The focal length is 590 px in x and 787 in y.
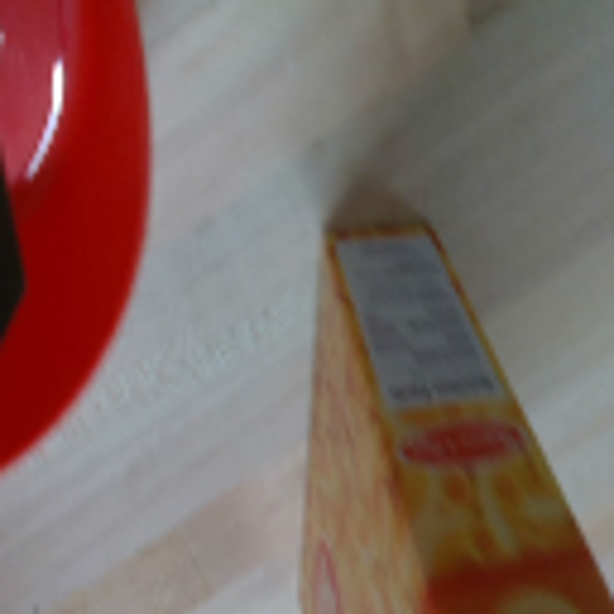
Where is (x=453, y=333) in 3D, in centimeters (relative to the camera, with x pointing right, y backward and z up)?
(3.5, -14.1, -0.5)

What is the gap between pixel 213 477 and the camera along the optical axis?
0.639 feet

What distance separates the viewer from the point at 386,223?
0.169 meters

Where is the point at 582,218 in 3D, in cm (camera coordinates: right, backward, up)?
(8.6, -18.7, 2.0)

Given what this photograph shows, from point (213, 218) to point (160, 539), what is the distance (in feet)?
0.306

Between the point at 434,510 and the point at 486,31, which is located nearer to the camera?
the point at 434,510

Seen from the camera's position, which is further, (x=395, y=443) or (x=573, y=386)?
(x=573, y=386)

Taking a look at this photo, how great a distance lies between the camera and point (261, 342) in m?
0.176

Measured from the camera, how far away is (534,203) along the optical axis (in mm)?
180

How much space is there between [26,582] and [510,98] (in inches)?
7.37

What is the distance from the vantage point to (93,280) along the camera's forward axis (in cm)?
13.6

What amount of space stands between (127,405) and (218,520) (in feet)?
0.166

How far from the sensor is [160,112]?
14.0 cm

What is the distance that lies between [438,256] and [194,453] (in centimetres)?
8.9

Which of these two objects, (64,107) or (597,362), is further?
(597,362)

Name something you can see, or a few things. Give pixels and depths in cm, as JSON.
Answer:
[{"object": "red bowl", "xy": [59, 227], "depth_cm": 13.5}]

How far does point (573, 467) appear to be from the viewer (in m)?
0.246

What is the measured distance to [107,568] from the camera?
0.663 feet
